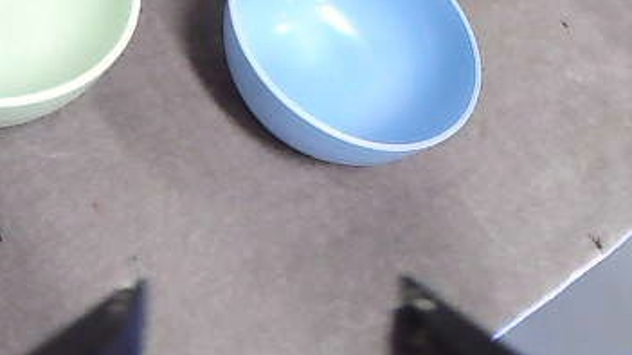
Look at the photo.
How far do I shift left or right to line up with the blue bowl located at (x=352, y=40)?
0.046 m right to line up with the blue bowl located at (x=352, y=40).
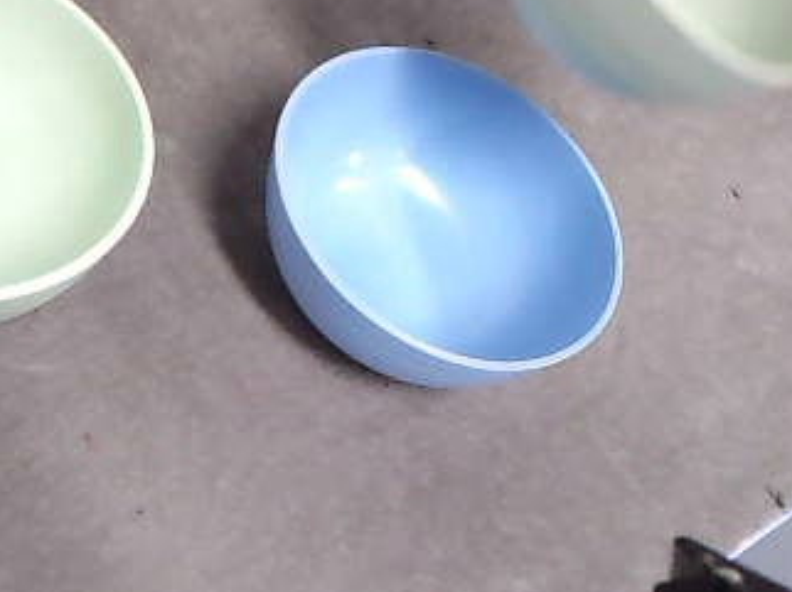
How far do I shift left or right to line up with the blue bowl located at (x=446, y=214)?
0.064 m right to line up with the blue bowl located at (x=446, y=214).
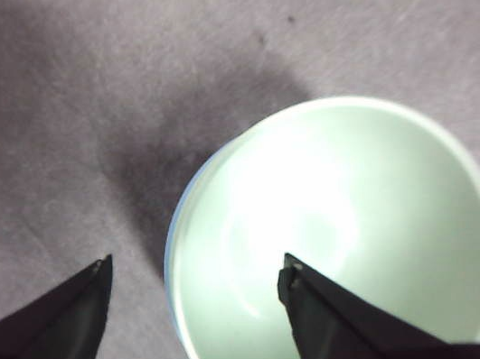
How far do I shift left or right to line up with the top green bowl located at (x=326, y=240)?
0.078 m right to line up with the top green bowl located at (x=326, y=240).
